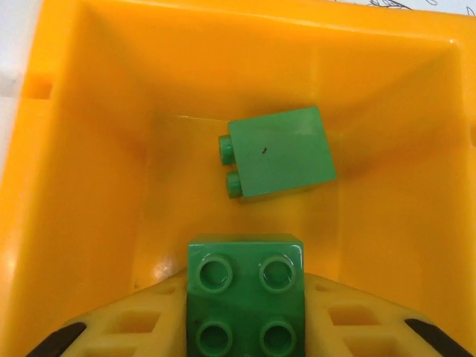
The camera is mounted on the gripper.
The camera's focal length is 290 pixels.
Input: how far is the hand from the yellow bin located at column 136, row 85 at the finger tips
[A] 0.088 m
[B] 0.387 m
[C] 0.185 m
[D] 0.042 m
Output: A
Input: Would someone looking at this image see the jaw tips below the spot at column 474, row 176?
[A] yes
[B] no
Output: A
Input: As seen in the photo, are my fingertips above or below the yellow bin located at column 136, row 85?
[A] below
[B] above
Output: A
